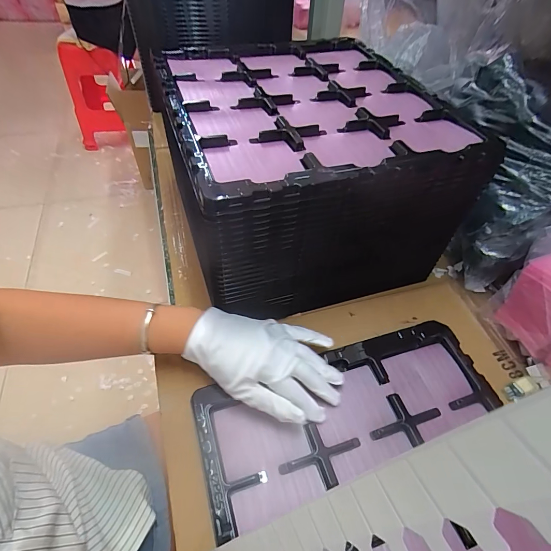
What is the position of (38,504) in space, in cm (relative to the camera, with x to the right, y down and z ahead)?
(-20.7, 20.1, 27.0)

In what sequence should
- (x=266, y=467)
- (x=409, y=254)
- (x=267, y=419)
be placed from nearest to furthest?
(x=266, y=467) < (x=267, y=419) < (x=409, y=254)

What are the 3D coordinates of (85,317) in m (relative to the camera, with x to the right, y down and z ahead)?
(-0.200, 0.046, 0.341)

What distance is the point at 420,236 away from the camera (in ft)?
1.341

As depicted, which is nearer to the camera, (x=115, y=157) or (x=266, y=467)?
(x=266, y=467)

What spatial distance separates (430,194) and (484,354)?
217 mm

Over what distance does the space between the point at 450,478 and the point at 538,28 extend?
742mm

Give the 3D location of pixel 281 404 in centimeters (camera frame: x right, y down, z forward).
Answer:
(0.6, 13.3, 32.3)

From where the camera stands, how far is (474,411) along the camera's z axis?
0.358 m

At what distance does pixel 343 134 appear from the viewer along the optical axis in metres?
0.381

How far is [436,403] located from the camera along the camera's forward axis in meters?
0.365

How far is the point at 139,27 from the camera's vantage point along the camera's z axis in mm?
1012

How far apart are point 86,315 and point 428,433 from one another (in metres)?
0.392

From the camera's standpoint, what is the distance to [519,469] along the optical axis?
72 mm

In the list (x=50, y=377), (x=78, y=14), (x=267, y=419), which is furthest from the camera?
(x=78, y=14)

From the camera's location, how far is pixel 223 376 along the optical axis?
13.13 inches

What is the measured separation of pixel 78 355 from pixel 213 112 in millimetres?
318

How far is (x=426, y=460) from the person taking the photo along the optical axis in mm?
94

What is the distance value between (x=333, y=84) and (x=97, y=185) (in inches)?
66.24

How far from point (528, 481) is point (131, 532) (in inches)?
17.94

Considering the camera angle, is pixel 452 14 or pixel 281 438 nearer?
pixel 281 438

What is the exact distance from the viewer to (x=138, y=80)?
1566mm
